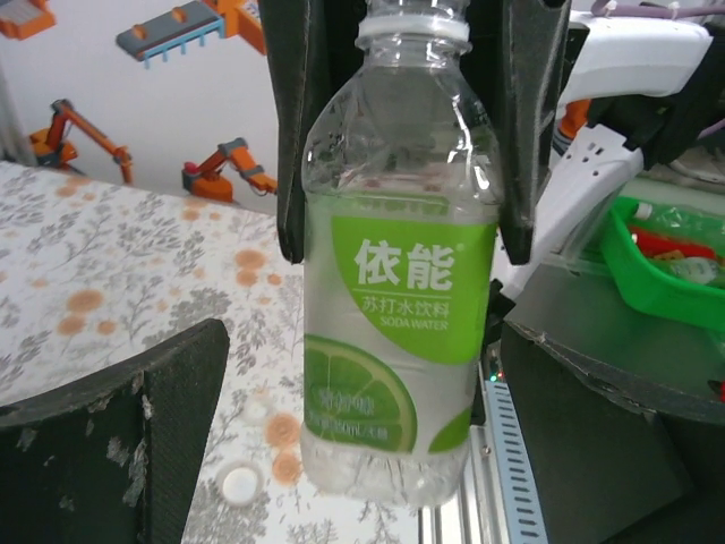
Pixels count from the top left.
* **farther from camera (the spot at (359, 427) vs the white cap at (239, 484)):** white cap at (239, 484)
* **distance from camera to the spot at (539, 50) (centimetres):** 13
* **the spot at (171, 341) depth from viewpoint (centimetres):** 12
* **distance the white cap at (239, 484) to the spot at (171, 341) (centimetres):** 36
* **the spot at (553, 283) or the spot at (535, 23) in front:** spot at (535, 23)
* **depth reading for the spot at (486, 95) (centimetres):** 13
* **the spot at (562, 398) observed depth (centimetres):** 10
